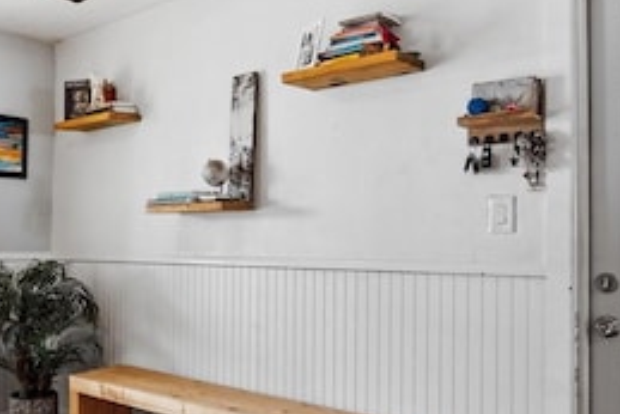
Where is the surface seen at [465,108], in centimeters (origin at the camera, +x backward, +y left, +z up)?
(-284, -57, 38)

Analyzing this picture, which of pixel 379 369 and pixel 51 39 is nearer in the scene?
pixel 379 369

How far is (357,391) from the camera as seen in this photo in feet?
10.0

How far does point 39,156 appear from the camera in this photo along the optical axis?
4.41 m

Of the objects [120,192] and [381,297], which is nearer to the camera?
[381,297]

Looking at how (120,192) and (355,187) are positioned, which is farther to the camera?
(120,192)

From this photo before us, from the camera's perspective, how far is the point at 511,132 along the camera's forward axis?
2.72 metres

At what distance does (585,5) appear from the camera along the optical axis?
2678 millimetres

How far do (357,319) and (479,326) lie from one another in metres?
0.53

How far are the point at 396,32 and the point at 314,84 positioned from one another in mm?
408

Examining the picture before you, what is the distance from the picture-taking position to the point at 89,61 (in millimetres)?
4291

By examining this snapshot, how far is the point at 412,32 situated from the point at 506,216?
0.86 m

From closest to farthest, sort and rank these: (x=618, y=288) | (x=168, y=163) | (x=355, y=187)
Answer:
(x=618, y=288)
(x=355, y=187)
(x=168, y=163)

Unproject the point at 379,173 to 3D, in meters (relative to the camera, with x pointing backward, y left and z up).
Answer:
(-3.05, -0.27, 0.14)

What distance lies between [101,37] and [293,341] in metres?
2.31

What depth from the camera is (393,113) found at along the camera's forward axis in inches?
119

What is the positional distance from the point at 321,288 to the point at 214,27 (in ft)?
4.95

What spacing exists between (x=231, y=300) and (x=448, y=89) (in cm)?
147

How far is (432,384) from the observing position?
9.40 ft

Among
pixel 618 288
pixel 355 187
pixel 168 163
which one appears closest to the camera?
pixel 618 288

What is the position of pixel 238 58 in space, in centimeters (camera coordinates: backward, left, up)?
(-356, 39, 76)

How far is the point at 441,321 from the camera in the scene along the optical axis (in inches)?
112

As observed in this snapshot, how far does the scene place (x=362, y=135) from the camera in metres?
3.11
